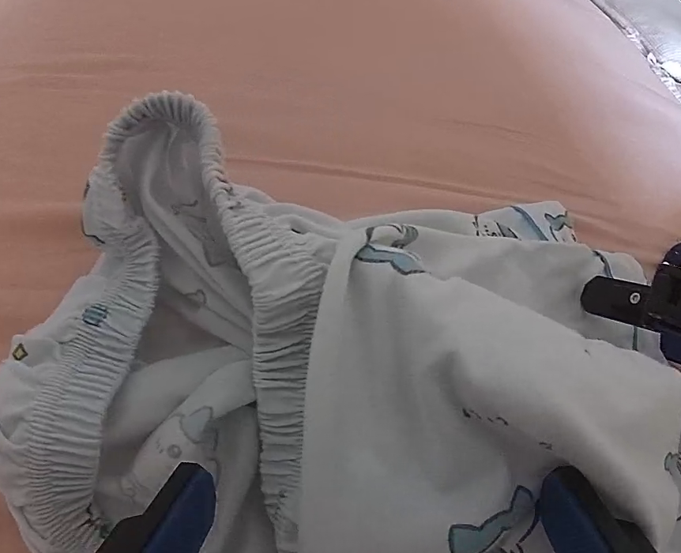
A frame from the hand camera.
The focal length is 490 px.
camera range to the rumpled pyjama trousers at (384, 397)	10.6 centimeters
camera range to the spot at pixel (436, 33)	33.9 centimeters
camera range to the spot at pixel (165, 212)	13.6 centimeters
